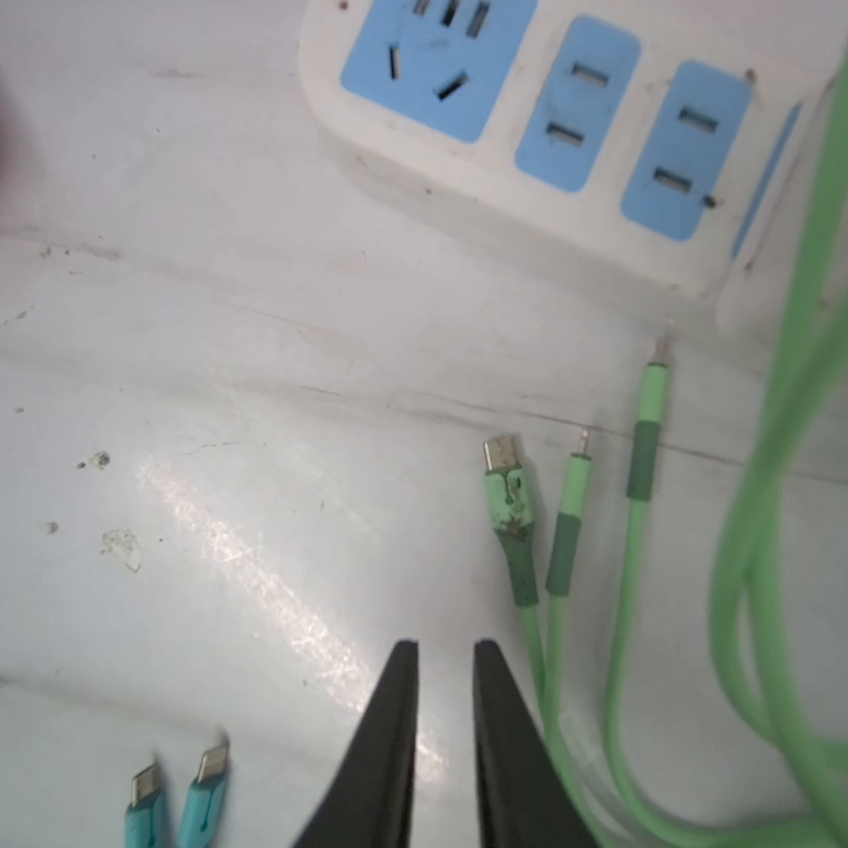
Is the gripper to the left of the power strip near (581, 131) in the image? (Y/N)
Y
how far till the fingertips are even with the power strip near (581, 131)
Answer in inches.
Estimated 2.0 in.
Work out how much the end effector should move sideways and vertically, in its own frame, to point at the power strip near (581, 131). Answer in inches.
The gripper should go 1.1 in right and 3.6 in up.
